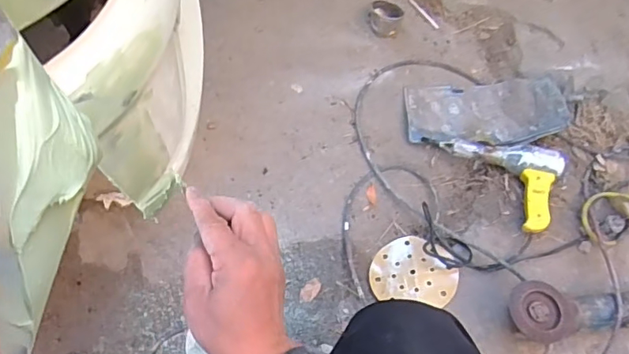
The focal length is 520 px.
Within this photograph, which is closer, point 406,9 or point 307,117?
point 307,117

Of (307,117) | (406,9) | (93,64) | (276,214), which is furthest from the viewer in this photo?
(406,9)

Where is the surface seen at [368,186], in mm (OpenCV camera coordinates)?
(98, 19, 967)

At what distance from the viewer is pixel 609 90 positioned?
1.081m

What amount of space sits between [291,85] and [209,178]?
25.9cm

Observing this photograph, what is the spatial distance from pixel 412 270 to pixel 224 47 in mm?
563

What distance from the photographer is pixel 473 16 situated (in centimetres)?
116.6

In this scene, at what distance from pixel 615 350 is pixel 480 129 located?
17.37 inches

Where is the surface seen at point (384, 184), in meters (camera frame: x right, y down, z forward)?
(0.127, 0.015, 0.970)

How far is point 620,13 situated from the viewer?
1180 mm

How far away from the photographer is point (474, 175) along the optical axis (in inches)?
38.72

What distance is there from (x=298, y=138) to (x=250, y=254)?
23.46 inches

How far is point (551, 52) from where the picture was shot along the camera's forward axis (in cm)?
112.8

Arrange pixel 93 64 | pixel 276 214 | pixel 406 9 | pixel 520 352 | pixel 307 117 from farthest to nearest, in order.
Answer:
pixel 406 9
pixel 307 117
pixel 276 214
pixel 520 352
pixel 93 64

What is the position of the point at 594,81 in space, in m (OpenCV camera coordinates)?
(0.555, -0.187, 1.088)

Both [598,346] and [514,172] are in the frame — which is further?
[514,172]

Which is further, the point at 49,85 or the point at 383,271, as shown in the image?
the point at 383,271

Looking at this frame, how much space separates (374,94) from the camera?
1.055 meters

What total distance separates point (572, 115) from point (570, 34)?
0.219 meters

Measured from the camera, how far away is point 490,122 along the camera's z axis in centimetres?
103.2

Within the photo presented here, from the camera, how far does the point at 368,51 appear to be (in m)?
1.104

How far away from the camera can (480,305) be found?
84.6 centimetres

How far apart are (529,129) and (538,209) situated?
17.7cm
